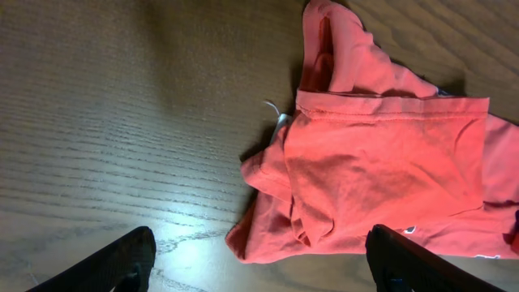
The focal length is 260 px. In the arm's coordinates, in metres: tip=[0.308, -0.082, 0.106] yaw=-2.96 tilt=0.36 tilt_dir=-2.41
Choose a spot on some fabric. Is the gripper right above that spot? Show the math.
Fabric: at (392, 155)
Going straight down, the gripper lands at: (213, 150)
Error right in the image ≈ 0.157 m
Error up in the image ≈ -0.013 m
Image right, in the arm's axes = (cos(yaw), sin(yaw)) = (cos(-2.96), sin(-2.96)) = (-0.984, -0.181)
Image up, in the arm's axes = (-sin(yaw), cos(yaw)) = (0.181, -0.984)
Move = error right · image right + error up · image up = 0.157 · (-0.984, -0.181) + (-0.013) · (0.181, -0.984) = (-0.157, -0.016) m
New position = tip + move = (0.308, -0.082) + (-0.157, -0.016) = (0.151, -0.098) m
Length of the move = √((-0.157)² + (-0.016)²) = 0.158 m
Lined up (within 0.02 m)? 0.158 ≥ 0.02, so no
